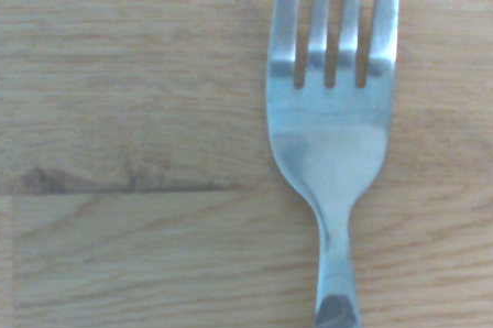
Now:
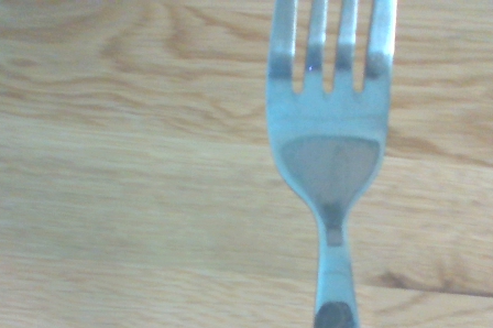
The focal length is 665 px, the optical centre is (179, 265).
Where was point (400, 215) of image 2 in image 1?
[51, 71]
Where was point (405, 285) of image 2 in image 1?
[65, 188]
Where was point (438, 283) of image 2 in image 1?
[121, 178]
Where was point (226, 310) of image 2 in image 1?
out of view
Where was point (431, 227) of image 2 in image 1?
[107, 85]
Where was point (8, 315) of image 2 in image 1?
out of view
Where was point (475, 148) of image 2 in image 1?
out of view
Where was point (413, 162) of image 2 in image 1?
out of view
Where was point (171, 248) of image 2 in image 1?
out of view
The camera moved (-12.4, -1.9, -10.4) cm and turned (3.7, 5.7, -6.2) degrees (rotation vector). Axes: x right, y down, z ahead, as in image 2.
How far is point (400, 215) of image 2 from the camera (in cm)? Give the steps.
In image 1: (51, 71)
Lens distortion: small
With the camera's turn undone = (51, 71) rotated by (-3.7, -5.7, 6.2) degrees = (4, 97)
Disparity in x = 4 - 400 = -396 px
Pixels from centre = 4 - 179 = -175 px
Depth = (focal length * move right - pixels from centre * move ahead) / disparity = (665 * (-12.4) - (-175) * (-10.4)) / (-396) = (-8246 - 1820) / (-396) = -10066 / (-396) = 25.4 cm
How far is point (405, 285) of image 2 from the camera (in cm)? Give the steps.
In image 1: (65, 188)
Lens distortion: small
With the camera's turn undone = (65, 188) rotated by (-3.7, -5.7, 6.2) degrees = (3, 214)
Disparity in x = 3 - 405 = -402 px
Pixels from centre = 3 - 179 = -176 px
Depth = (focal length * move right - pixels from centre * move ahead) / disparity = (665 * (-12.4) - (-176) * (-10.4)) / (-402) = (-8246 - 1830.4) / (-402) = -10076.4 / (-402) = 25.1 cm
